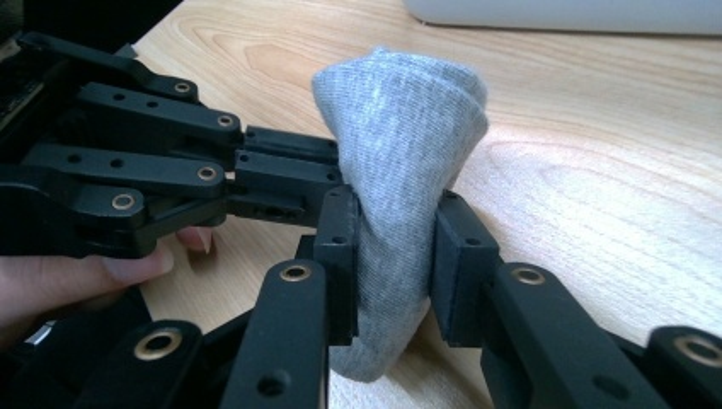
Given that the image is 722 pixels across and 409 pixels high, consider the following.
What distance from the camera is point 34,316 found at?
0.389 feet

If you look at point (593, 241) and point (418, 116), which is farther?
point (593, 241)

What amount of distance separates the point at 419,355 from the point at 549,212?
2.30 inches

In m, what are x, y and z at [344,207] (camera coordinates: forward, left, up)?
(0.083, 0.003, -0.001)

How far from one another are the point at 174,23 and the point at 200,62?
11.3cm

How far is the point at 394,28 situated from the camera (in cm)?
20.1

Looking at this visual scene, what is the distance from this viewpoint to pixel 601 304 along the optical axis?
95mm

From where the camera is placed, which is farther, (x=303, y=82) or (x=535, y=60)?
(x=303, y=82)

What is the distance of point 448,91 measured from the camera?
0.240 feet

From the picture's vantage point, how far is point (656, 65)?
0.409 feet

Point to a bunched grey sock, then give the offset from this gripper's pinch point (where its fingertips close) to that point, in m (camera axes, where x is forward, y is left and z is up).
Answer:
[401,171], offset (-0.037, 0.001, 0.013)

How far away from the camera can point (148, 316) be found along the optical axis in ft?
0.53

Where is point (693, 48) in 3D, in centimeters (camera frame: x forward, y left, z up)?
(12.2, -11.1, 5.2)

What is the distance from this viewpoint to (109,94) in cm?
11.5

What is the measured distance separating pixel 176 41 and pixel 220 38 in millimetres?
67

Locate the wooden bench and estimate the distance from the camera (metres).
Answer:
[596,145], 0.119 metres

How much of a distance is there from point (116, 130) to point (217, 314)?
76mm

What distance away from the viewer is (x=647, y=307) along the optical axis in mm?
91

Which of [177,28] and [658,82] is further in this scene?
[177,28]
